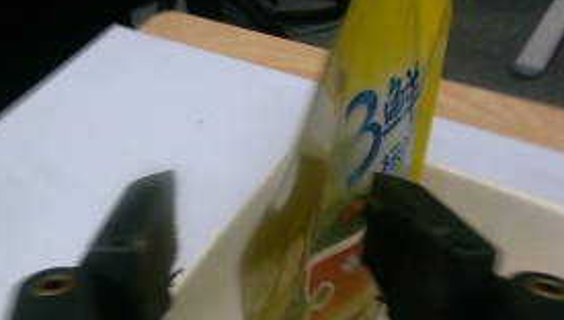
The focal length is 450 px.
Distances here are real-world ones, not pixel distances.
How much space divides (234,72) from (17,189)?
20.9 centimetres

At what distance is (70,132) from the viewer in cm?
37.1

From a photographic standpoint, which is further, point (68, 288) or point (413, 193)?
point (413, 193)

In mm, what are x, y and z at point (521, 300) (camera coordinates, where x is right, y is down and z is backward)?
(35, 21, -68)

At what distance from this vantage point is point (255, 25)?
1.438m

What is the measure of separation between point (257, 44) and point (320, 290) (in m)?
0.369

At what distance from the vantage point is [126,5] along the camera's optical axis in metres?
1.334

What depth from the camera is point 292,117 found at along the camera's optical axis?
1.185 feet

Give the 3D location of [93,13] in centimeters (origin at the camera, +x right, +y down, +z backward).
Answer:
(-52.6, -41.0, -121.2)

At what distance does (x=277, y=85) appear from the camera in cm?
39.0

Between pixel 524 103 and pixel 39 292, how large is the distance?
1.294ft

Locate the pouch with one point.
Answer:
[368,148]

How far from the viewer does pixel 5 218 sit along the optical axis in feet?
1.025

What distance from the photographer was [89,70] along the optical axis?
1.408ft

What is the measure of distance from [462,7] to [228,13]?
0.780m

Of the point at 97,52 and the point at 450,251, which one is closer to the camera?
the point at 450,251

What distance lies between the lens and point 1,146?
14.39 inches

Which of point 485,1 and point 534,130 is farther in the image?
point 485,1
